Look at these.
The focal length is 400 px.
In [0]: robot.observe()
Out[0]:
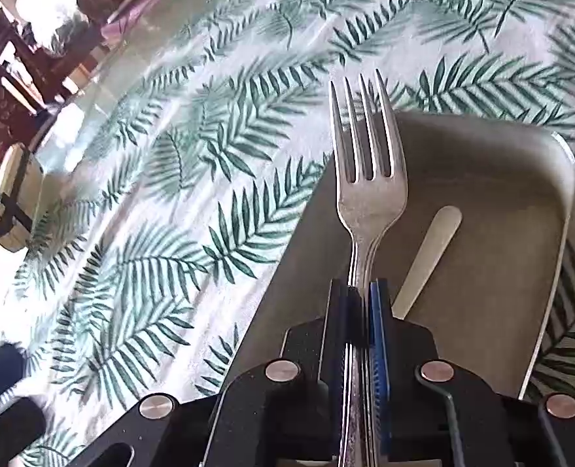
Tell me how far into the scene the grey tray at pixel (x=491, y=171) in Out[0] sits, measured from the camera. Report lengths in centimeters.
19.6 centimetres

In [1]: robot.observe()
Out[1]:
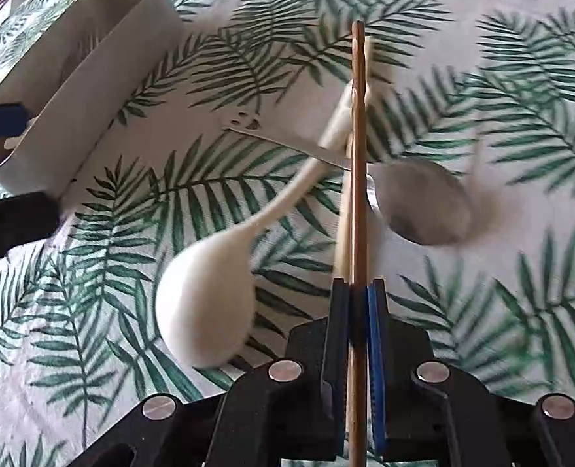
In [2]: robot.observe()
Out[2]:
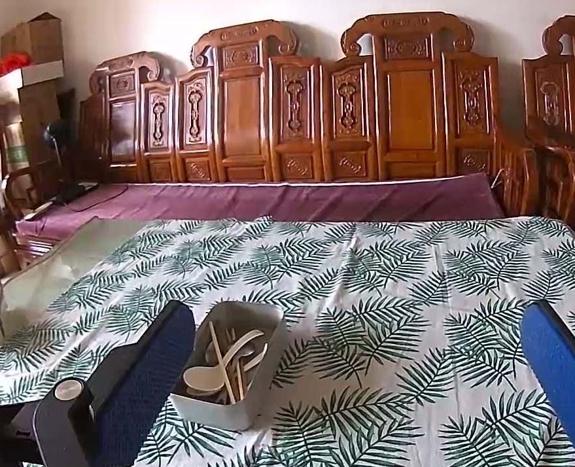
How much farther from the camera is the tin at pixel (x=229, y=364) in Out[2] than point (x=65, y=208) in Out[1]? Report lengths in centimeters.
31.4 centimetres

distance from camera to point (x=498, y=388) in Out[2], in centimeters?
45.4 centimetres

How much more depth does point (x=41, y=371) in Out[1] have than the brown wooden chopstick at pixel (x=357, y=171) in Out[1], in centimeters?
5.7 centimetres

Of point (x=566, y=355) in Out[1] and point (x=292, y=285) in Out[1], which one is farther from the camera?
Point (x=292, y=285) in Out[1]

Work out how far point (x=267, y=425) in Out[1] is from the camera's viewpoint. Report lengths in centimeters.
7.1 centimetres

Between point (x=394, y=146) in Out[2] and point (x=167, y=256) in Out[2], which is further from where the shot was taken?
Point (x=394, y=146) in Out[2]

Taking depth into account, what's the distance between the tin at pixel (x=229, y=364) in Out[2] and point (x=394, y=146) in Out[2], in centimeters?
118.7 centimetres

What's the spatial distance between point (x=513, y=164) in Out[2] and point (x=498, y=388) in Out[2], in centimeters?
82.8 centimetres

